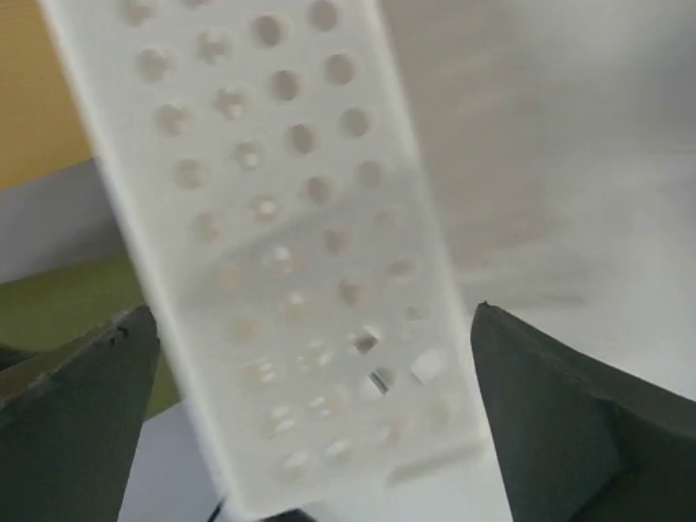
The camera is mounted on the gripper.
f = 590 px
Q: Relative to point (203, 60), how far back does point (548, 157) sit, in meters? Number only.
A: 0.070
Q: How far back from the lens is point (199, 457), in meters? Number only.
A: 0.951
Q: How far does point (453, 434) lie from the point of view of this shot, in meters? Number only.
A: 0.178
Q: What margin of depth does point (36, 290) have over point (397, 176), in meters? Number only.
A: 0.493
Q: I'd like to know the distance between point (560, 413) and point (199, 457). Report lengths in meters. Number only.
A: 0.945
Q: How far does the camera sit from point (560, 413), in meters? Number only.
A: 0.099
